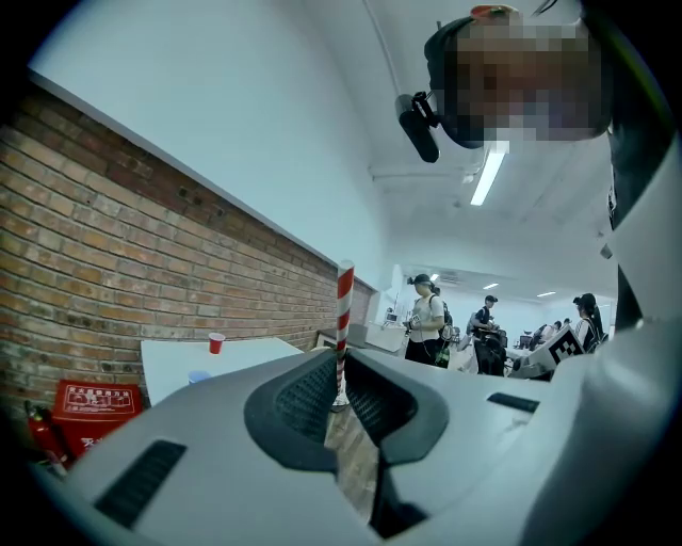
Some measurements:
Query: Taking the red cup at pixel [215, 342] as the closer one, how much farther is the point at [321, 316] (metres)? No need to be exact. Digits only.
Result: 1.1
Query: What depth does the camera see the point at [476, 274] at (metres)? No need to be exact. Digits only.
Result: 2.9
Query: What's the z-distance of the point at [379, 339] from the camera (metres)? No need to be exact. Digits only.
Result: 1.5
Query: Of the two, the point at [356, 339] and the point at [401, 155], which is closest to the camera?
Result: point at [356, 339]
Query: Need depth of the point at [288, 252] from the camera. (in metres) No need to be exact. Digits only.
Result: 1.2
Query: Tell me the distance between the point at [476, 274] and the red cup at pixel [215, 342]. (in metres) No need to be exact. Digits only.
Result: 4.2
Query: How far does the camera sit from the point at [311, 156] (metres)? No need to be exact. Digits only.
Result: 1.0
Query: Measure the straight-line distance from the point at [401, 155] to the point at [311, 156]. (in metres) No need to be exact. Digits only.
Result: 1.7
